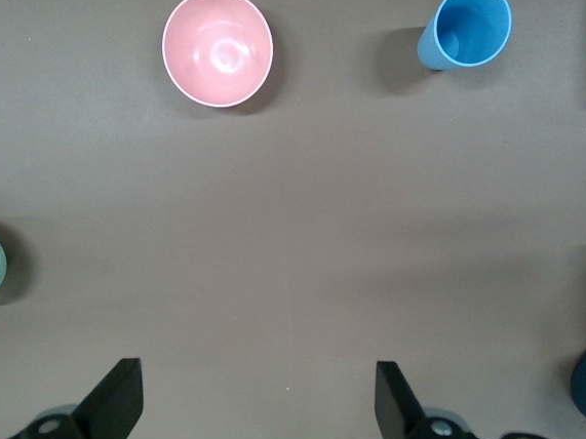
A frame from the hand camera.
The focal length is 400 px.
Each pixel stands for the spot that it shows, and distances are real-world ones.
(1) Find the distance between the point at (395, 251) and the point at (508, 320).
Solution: 20.5 cm
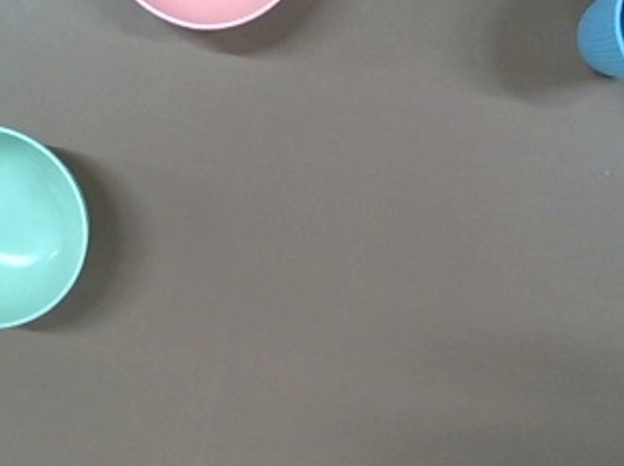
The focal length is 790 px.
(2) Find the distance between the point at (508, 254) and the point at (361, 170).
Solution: 12.1 cm
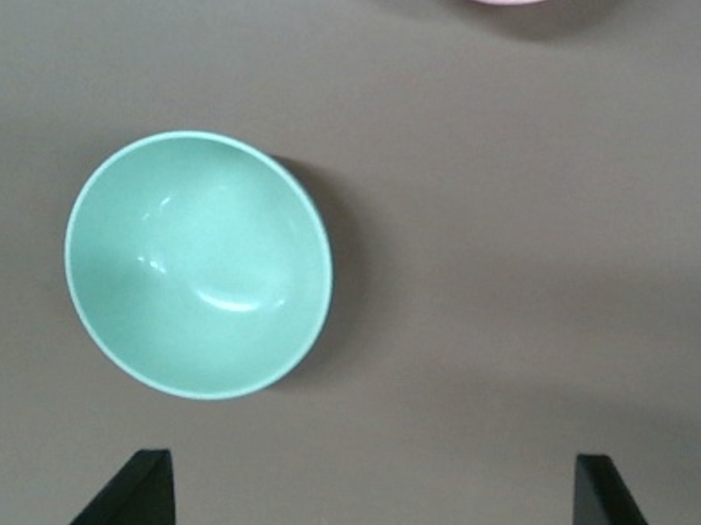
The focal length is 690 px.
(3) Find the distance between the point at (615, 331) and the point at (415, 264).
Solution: 11.4 cm
